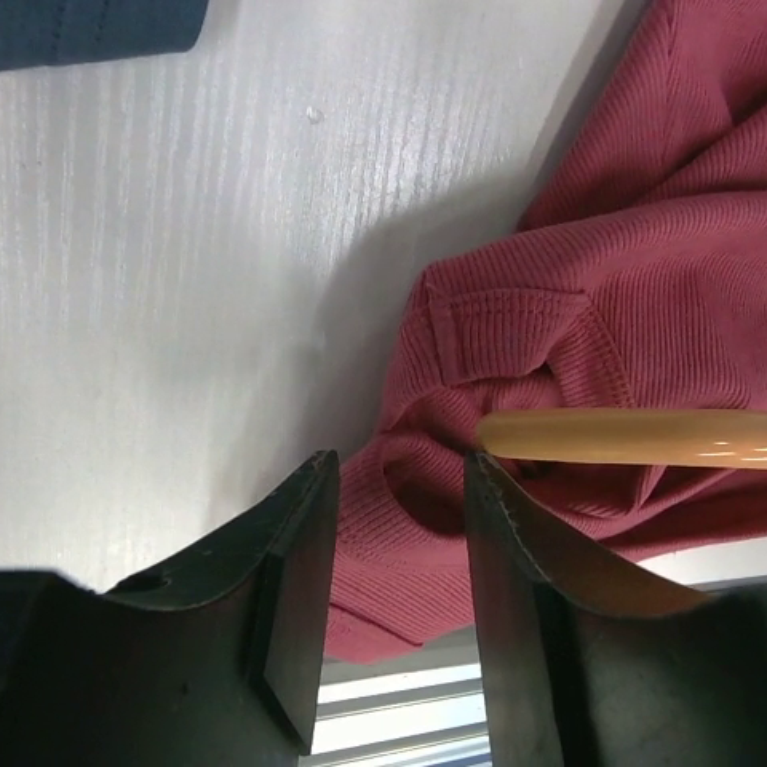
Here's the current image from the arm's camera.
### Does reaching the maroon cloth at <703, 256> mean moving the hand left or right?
Right, as far as I can tell.

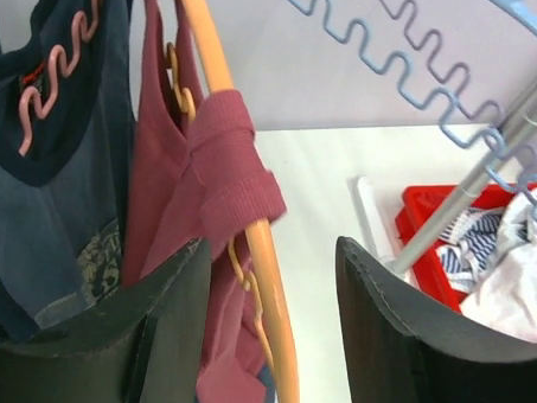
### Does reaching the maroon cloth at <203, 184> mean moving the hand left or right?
Left, as far as I can tell.

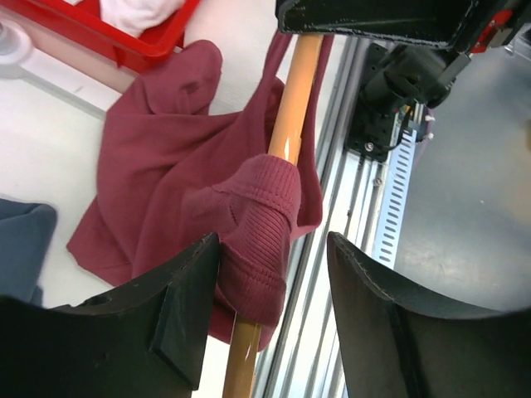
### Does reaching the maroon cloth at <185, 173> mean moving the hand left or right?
Left, as far as I can tell.

